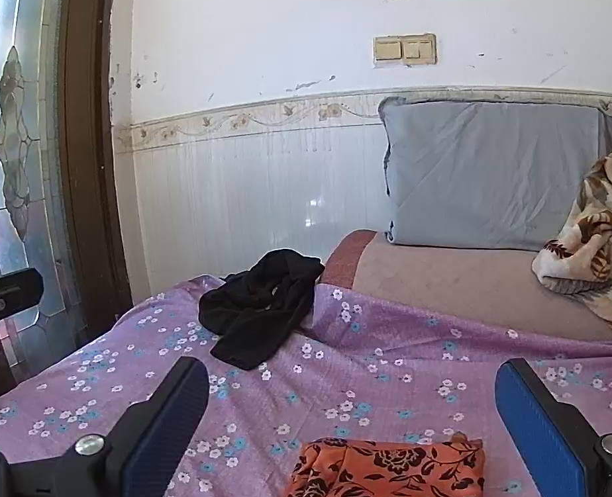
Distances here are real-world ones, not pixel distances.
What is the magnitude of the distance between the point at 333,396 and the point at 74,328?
40.21 inches

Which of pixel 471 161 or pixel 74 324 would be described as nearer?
pixel 471 161

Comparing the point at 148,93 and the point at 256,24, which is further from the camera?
the point at 148,93

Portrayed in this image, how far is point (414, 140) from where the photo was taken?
944mm

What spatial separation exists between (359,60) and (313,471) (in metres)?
1.013

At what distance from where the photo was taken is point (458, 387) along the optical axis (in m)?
0.695

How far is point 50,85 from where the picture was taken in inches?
42.51

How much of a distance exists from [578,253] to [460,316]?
282 millimetres

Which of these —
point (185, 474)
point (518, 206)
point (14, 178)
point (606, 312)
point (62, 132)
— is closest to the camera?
point (185, 474)

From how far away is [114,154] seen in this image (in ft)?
4.474

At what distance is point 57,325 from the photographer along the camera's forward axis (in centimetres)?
118.5

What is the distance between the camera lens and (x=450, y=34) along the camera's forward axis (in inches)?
36.95

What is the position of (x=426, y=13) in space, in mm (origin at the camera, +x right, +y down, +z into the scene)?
(316, -646, 946)

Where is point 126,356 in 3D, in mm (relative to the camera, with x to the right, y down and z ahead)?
(-428, 253, 877)

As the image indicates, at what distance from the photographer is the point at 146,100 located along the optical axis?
1.364 metres

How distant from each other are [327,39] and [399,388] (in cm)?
94.5

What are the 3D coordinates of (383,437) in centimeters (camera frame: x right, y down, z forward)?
(11.8, 30.3, 59.1)

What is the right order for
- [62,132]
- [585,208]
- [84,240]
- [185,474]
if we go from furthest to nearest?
[84,240] > [62,132] > [585,208] > [185,474]

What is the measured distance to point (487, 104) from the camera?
2.865ft

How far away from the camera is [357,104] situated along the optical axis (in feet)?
3.547

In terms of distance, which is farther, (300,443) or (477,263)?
(477,263)

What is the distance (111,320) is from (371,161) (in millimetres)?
1098

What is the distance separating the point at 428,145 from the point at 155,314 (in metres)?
0.848
